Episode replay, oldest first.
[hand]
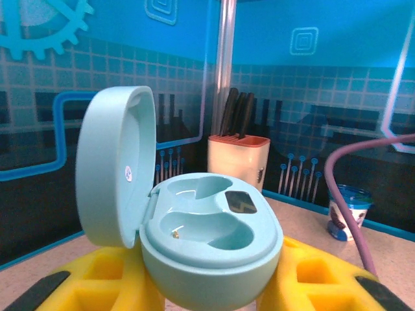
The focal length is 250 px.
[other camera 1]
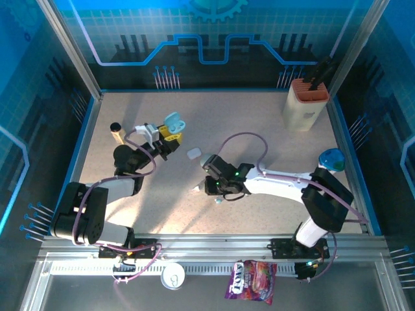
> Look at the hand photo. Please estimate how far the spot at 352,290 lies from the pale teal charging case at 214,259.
3.2 cm
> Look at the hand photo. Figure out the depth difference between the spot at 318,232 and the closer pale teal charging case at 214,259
55.7 cm
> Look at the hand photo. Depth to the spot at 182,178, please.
9.8 cm
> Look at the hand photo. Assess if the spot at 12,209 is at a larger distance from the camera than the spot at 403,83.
No
